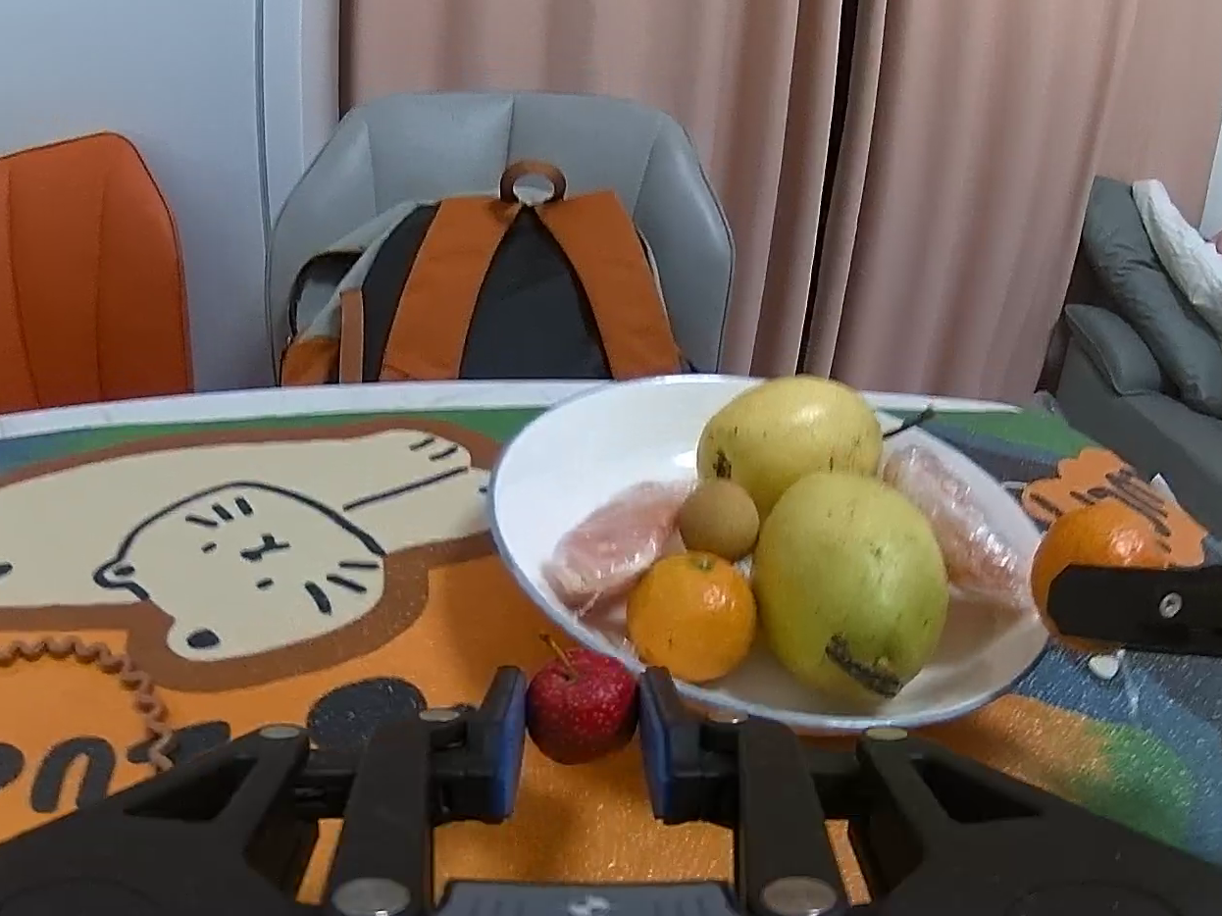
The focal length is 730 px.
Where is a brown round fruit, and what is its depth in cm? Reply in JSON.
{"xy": [716, 523], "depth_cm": 22.5}
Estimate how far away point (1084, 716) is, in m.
0.21
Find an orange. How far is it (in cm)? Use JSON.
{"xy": [693, 607], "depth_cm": 20.1}
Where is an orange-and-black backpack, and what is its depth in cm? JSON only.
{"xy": [454, 288], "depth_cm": 60.3}
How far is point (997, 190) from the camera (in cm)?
141.8
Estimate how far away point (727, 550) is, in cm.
22.3
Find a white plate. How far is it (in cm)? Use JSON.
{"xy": [612, 438], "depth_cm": 29.7}
